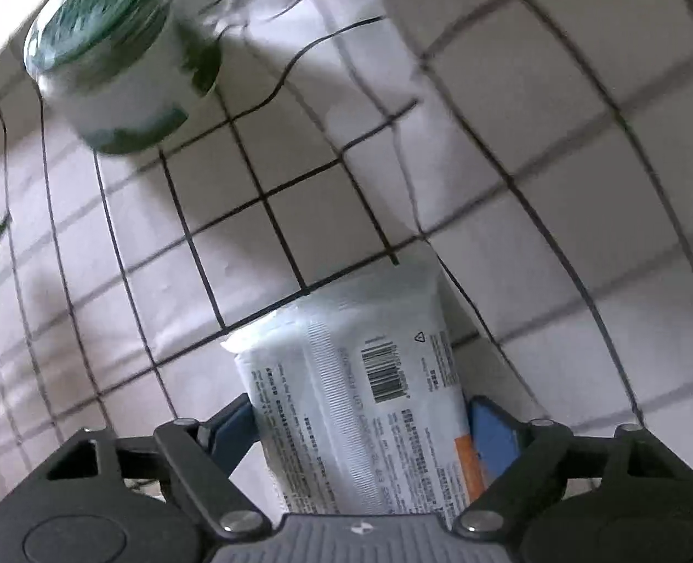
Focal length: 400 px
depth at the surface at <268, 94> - 17.3cm
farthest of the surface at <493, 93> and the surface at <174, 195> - The surface at <174, 195>
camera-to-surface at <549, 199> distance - 11.3cm
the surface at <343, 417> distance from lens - 13.6cm
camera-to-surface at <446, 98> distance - 12.5cm
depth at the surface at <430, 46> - 12.2cm
